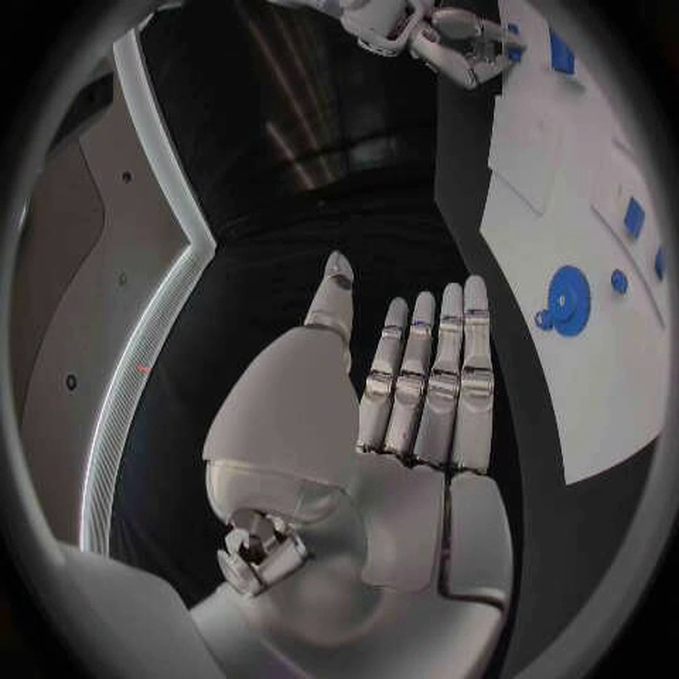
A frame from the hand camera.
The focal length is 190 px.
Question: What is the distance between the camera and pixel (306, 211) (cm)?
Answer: 125.7

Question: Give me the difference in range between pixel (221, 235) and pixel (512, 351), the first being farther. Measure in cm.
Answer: 125.6

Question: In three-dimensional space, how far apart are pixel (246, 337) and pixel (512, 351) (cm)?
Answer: 111.3

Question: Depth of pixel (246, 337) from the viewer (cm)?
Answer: 100.5

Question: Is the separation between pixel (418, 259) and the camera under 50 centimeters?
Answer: nope

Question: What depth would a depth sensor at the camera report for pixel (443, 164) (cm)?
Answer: 37.3

